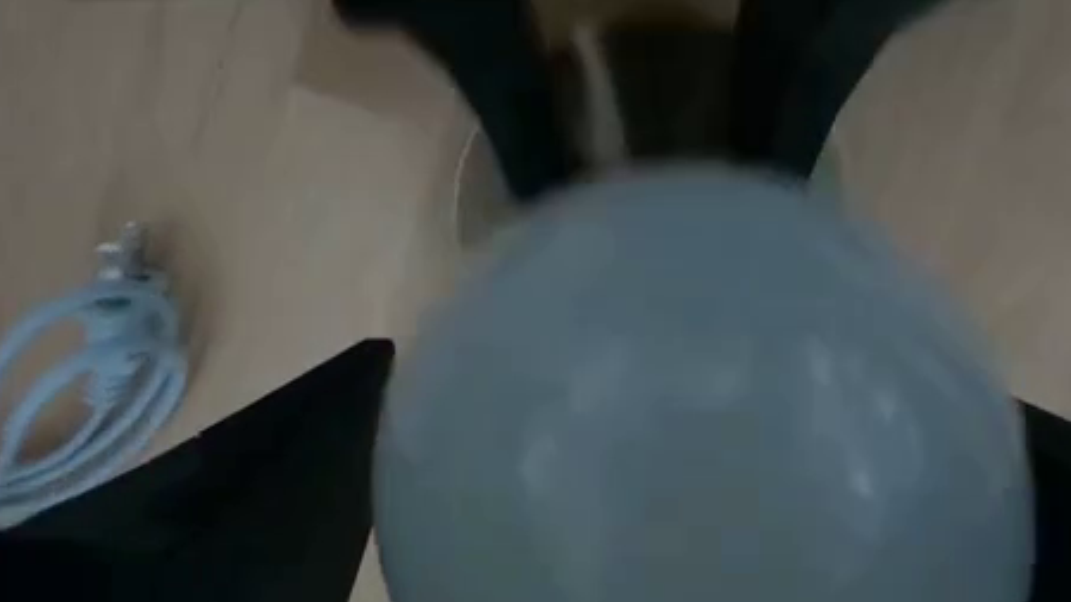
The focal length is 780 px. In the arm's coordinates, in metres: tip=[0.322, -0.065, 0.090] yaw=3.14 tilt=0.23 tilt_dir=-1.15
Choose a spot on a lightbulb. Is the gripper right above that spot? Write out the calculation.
Lightbulb: pixel (703, 412)
Spot straight below the gripper: (611, 366)
Error right in the picture ≈ 0.007 m
Error up in the picture ≈ 0.011 m (measured parallel to the ground, though from here the point appears below the landing spot)
Picture right, in the arm's axes = (cos(yaw), sin(yaw)) = (cos(3.14), sin(3.14)) = (-1.000, 0.002)
Picture up, in the arm's axes = (-sin(yaw), cos(yaw)) = (-0.002, -1.000)
Move = error right × picture right + error up × picture up = 0.007 × (-1.000, 0.002) + 0.011 × (-0.002, -1.000) = (-0.007, -0.011) m
Target = tip + move = (0.322, -0.065) + (-0.007, -0.011) = (0.315, -0.076) m
Distance to move = √((-0.007)² + (-0.011)²) = 0.013 m
Lined up (within 0.02 m)? 0.013 < 0.02, so yes
